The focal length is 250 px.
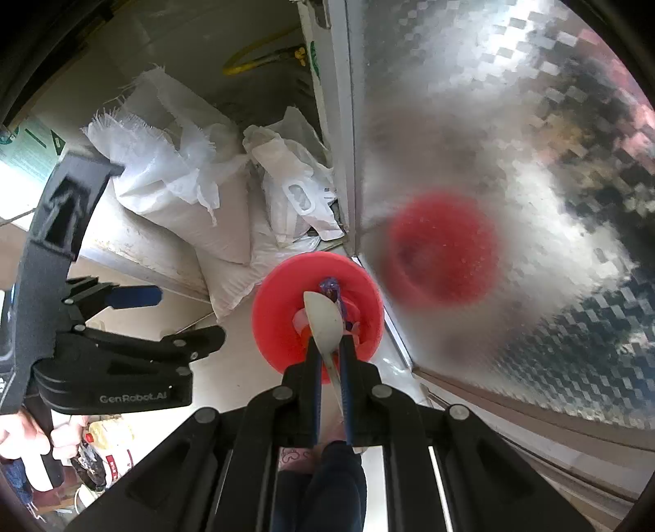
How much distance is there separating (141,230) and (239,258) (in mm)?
192

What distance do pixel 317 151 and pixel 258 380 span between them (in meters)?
0.535

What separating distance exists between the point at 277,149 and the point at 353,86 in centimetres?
18.4

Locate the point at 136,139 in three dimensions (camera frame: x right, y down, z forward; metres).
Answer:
(-0.219, -0.158, 0.188)

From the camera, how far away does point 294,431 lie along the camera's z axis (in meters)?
0.064

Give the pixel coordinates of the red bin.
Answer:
[283,323]

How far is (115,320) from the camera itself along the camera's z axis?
387 millimetres

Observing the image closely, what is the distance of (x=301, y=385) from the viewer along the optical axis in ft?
0.273

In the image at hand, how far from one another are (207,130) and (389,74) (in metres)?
0.245

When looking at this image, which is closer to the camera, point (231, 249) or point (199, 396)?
point (231, 249)

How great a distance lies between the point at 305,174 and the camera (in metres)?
0.341

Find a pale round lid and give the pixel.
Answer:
(326, 317)

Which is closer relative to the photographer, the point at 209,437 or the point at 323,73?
the point at 209,437

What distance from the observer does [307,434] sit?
0.063 meters

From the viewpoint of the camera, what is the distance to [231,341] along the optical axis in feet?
1.961

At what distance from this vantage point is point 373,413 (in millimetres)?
71

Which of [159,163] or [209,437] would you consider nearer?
[209,437]

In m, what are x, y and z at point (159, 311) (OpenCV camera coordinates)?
(-0.384, 0.076, 0.471)

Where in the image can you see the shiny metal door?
(512, 164)

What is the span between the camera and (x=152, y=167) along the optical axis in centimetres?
21.1
